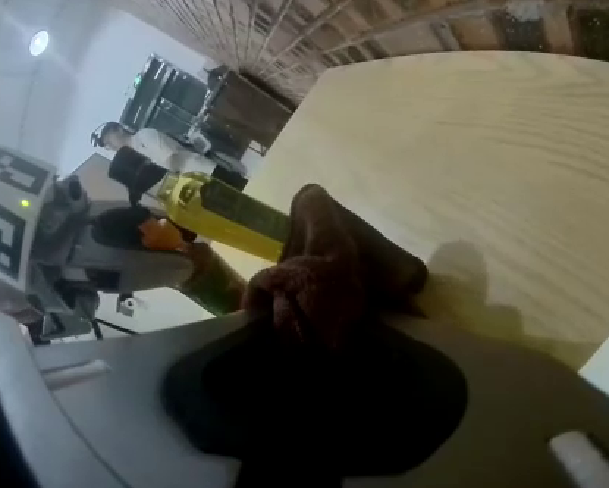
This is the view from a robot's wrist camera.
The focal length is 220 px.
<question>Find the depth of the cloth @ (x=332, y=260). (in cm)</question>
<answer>~10.0 centimeters</answer>
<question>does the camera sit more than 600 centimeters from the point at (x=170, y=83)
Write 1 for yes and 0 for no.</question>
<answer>0</answer>
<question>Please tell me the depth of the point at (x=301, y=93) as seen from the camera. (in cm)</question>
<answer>~104.5 centimeters</answer>
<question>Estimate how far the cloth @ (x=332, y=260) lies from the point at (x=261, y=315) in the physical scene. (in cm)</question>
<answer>~3.8 centimeters</answer>
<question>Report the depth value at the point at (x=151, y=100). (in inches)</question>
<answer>~148.3 inches</answer>
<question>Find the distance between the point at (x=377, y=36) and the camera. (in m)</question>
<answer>~0.206 meters</answer>
